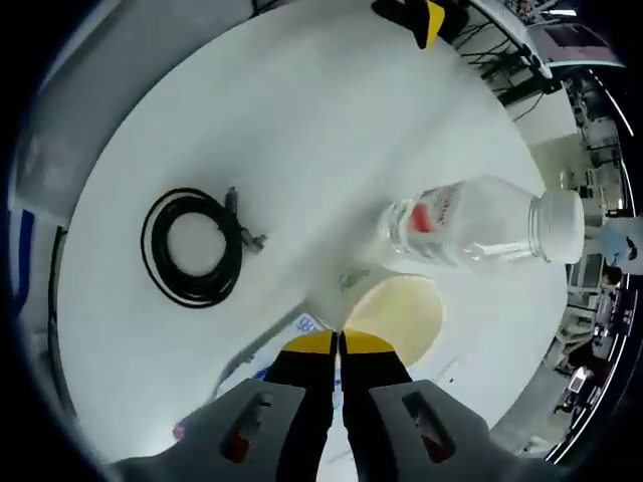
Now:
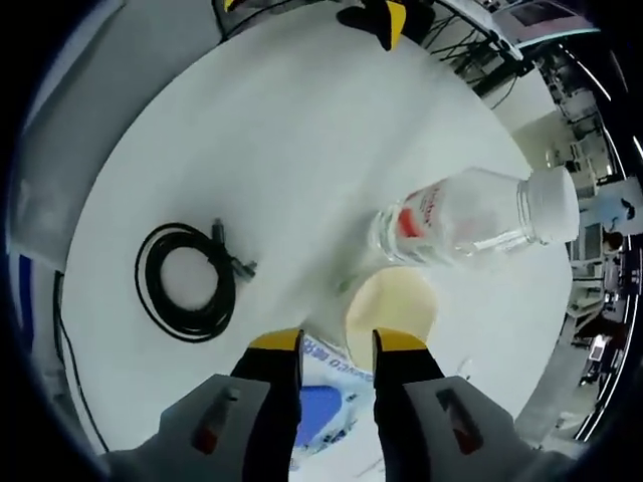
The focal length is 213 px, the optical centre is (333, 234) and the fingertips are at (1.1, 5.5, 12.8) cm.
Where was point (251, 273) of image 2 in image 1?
[260, 246]
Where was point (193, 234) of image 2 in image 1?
[204, 200]
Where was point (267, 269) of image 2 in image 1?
[275, 244]
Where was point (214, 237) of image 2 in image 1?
[227, 206]
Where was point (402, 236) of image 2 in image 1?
[413, 230]
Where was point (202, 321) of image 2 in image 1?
[205, 287]
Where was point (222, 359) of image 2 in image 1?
[221, 328]
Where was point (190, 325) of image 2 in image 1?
[192, 291]
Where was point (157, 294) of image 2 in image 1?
[162, 258]
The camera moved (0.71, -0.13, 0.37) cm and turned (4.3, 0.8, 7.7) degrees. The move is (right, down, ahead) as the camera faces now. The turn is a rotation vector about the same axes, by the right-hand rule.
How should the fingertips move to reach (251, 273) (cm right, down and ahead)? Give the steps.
In image 1: (260, 246)
Lens distortion: small
Without the rotation = (260, 246) rotated by (-4.3, -0.8, -7.7) degrees = (259, 272)
Shift in x = 259 - 251 = 8 px, too small to triangulate
Depth by eye ≈ 16.8 cm
Right of the camera ≈ -6.9 cm
Down from the camera ≈ 3.3 cm
From the fingertips = (right, down, depth) - fingertips = (-6.9, 3.3, 16.8) - (1.1, 5.5, 12.8) = (-8.0, -2.2, 4.0) cm
If I closed now, would that point be between the fingertips? no
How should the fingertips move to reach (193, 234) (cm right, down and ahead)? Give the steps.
In image 1: (204, 200)
Lens distortion: too large to triangulate
Depth by eye ≈ 15.6 cm
Right of the camera ≈ -12.2 cm
Down from the camera ≈ 0.0 cm
From the fingertips = (right, down, depth) - fingertips = (-12.2, 0.0, 15.6) - (1.1, 5.5, 12.8) = (-13.3, -5.5, 2.8) cm
If I closed now, would that point be between the fingertips? no
